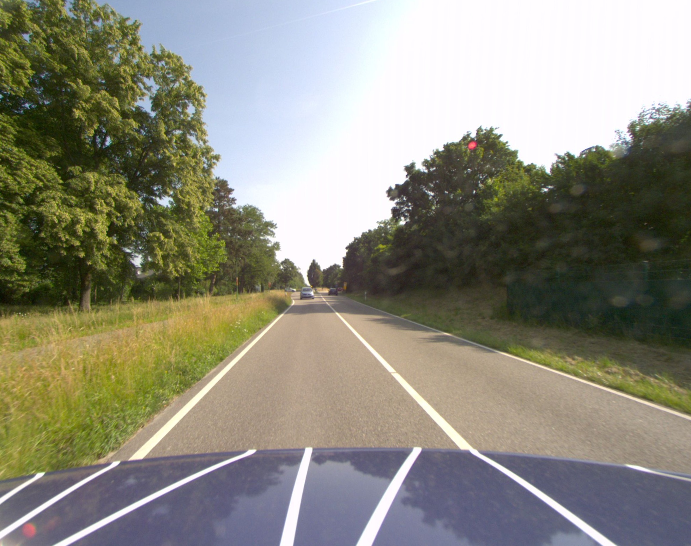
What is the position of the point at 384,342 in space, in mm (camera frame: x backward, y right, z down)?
(-9298, 1048, 2017)

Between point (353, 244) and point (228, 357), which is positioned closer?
point (228, 357)

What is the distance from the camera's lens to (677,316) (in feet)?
24.4

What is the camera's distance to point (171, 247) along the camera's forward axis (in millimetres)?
18622

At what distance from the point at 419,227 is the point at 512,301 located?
20.9m

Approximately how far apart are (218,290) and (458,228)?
3960 centimetres

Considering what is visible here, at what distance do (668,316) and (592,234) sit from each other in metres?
7.85

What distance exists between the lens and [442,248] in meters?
22.8

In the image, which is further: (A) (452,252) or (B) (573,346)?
(A) (452,252)

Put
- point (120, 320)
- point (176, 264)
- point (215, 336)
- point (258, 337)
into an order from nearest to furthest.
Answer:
point (215, 336) < point (258, 337) < point (120, 320) < point (176, 264)

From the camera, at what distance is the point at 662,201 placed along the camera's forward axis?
41.1 ft

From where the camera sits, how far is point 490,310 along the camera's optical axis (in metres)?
16.6

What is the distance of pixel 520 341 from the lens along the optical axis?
31.4ft

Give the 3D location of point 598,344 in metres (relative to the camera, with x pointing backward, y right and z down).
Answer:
(-8.63, 6.15, 1.79)

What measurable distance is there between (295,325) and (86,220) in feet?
36.9

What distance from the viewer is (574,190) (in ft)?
50.7

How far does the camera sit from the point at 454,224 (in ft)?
80.9

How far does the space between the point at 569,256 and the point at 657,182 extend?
359 cm

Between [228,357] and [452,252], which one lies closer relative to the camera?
[228,357]

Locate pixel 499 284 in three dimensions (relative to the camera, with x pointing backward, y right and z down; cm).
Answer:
(-1866, 827, 66)

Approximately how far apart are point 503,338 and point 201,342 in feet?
29.5

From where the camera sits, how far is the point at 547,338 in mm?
9945

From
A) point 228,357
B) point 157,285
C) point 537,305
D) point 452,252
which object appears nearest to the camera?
point 228,357
